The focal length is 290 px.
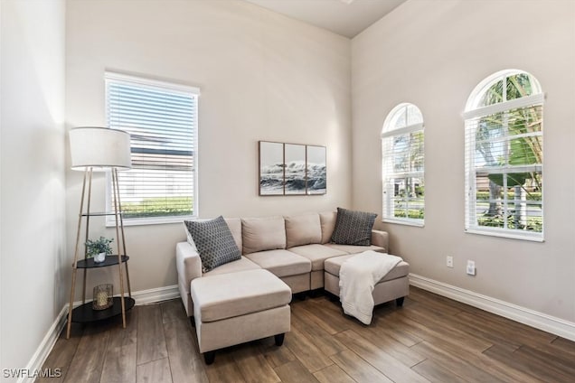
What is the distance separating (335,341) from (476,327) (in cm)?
126

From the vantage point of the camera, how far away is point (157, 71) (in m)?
3.06

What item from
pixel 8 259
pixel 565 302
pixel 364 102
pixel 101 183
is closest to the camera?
pixel 8 259

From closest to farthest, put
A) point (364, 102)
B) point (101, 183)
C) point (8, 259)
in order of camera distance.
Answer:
point (8, 259) < point (101, 183) < point (364, 102)

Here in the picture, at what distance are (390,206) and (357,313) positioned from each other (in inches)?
72.3

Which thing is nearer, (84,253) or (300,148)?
(84,253)

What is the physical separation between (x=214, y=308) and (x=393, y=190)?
2.90m

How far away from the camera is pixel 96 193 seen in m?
2.79

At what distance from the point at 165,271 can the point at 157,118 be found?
65.5 inches

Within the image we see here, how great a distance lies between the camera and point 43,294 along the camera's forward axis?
2.10m

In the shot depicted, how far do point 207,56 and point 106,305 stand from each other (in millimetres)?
2800

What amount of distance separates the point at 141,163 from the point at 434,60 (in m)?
3.47

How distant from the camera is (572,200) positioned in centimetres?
226

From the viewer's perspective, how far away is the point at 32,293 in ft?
6.20

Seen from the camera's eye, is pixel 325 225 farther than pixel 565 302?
Yes

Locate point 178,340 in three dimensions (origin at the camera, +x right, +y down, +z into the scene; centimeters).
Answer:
(-86, 117, 225)

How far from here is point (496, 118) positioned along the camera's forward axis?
2778mm

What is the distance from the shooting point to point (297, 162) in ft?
13.1

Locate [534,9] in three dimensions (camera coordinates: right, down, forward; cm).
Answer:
(213, -157, 245)

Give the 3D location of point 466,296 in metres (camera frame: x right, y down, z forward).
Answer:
(1.86, 1.09, 2.97)

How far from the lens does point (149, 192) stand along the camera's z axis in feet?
10.1

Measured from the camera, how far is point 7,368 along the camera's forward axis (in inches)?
59.4
